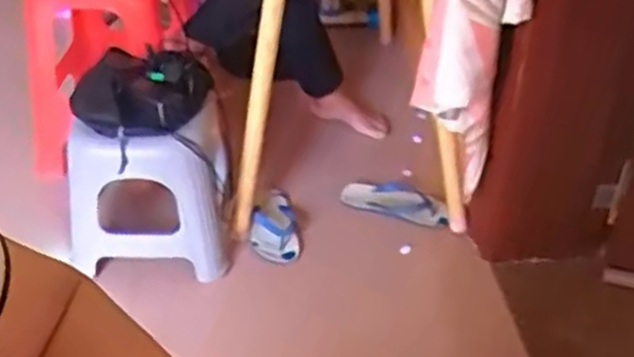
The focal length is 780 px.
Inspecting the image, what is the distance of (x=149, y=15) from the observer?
1.60m

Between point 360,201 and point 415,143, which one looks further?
point 415,143

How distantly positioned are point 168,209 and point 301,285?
31.6 centimetres

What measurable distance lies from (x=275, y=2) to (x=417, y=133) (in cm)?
63.6

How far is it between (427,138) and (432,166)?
9.8cm

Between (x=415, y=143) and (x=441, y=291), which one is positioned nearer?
(x=441, y=291)

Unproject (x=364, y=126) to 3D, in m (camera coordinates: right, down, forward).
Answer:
(0.122, -0.134, 2.010)

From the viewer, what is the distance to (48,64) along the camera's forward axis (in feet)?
5.43

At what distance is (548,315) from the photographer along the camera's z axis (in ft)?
5.21

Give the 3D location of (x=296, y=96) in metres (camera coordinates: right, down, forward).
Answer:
(-0.053, -0.213, 2.034)

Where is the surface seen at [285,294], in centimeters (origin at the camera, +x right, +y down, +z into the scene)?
(-6.7, 24.1, 162.8)

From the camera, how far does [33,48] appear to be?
1.65m

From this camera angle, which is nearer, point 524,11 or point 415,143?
point 524,11

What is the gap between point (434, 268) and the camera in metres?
1.63

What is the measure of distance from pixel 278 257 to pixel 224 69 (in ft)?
1.67

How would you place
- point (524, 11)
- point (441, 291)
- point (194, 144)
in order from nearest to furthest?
point (524, 11) → point (194, 144) → point (441, 291)

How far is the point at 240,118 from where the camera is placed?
174.0 cm

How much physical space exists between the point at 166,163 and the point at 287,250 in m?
0.35

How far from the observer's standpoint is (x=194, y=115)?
1.40m

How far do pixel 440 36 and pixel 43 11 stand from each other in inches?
33.59

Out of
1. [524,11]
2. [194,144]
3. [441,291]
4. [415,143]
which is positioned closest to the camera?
[524,11]

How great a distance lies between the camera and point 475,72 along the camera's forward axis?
131.6cm

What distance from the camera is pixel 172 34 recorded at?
5.437 ft
